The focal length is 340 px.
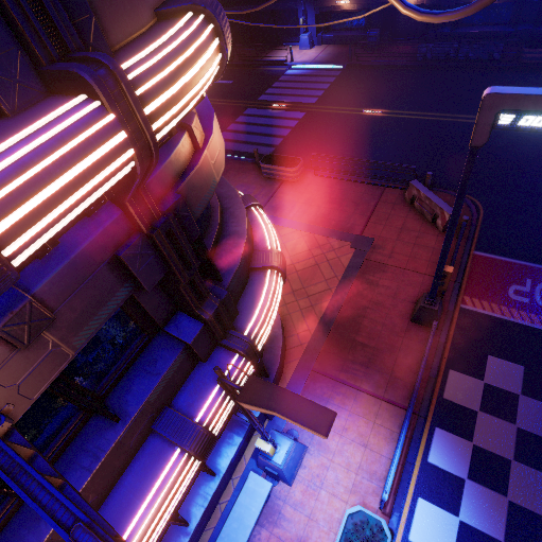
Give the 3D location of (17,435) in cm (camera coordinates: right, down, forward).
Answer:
(-253, 165, 346)

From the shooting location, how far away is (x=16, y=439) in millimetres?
3425

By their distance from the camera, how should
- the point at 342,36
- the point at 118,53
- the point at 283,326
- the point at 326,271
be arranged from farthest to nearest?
1. the point at 342,36
2. the point at 326,271
3. the point at 283,326
4. the point at 118,53

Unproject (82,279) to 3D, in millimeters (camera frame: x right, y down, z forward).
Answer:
(-2132, 99, 3907)

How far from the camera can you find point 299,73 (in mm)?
26465

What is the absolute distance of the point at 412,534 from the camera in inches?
311

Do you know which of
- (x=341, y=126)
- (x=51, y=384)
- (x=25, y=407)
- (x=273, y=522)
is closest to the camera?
(x=25, y=407)

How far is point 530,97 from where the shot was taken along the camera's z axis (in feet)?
17.9

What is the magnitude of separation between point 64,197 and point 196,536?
9.06m

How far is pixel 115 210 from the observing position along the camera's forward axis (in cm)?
408

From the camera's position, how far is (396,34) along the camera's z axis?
26347mm

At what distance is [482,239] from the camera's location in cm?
1297

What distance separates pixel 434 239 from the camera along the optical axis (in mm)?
13182

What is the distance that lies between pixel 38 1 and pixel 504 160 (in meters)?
18.4

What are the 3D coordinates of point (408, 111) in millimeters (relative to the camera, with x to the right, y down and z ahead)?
(8188, -9400, 19905)

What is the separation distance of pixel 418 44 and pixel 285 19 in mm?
11587

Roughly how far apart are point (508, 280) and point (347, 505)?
9044 mm

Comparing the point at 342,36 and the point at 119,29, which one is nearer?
the point at 119,29

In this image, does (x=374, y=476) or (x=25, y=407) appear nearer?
(x=25, y=407)

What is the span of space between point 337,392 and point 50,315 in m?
8.48

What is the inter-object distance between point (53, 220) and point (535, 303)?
13305mm

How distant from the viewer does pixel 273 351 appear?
10645 mm

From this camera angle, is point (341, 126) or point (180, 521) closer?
point (180, 521)
